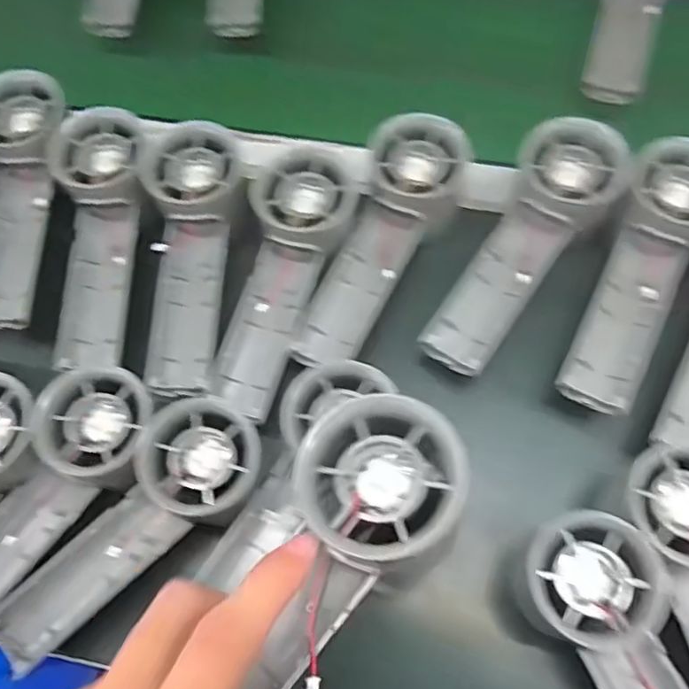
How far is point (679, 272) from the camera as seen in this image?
1.128 feet

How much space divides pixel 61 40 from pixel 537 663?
1066 mm

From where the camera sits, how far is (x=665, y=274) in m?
0.344

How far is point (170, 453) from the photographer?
0.305 meters

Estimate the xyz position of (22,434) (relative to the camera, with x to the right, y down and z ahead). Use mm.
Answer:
(-160, 45, 306)

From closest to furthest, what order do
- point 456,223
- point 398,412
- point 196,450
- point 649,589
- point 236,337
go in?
1. point 398,412
2. point 649,589
3. point 196,450
4. point 236,337
5. point 456,223

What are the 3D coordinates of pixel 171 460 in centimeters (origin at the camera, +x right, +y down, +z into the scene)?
(-8.6, 5.8, 30.5)

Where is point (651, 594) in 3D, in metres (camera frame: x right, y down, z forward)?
(0.136, 0.111, 0.269)

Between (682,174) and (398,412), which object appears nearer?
(398,412)

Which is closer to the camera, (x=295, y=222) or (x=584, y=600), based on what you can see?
(x=584, y=600)

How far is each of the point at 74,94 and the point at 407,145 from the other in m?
0.897

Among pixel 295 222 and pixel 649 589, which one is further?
pixel 295 222

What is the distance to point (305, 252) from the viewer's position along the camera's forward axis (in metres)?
0.366

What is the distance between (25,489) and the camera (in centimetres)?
31.5

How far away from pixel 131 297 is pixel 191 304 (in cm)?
3.4

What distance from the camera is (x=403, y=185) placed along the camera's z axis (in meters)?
0.361

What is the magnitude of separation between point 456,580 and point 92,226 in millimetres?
302

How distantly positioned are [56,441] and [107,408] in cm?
2.9

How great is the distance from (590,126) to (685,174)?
5.9cm

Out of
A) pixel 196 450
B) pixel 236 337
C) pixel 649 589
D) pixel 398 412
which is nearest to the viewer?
pixel 398 412

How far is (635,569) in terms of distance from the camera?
0.897ft

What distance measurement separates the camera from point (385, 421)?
226 millimetres

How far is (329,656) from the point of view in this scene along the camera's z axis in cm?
30.5
